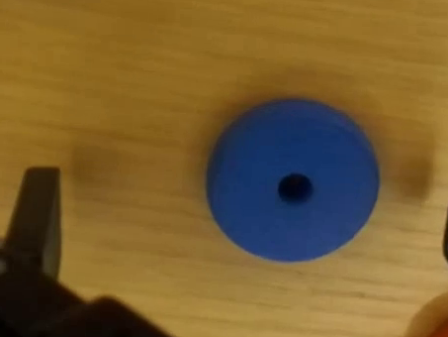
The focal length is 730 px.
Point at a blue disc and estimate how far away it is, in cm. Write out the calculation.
Position in the image: (259, 210)
Edge pixels: (206, 180), (380, 180)
Apparent size = 380 − 206 = 174 px
True size ≈ 3.7 cm
Depth = focal length × true size / apparent size = 730 × 3.7 / 174 = 15.5 cm
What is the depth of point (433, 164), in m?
0.163
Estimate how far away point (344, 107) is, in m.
0.160
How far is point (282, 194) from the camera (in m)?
0.158
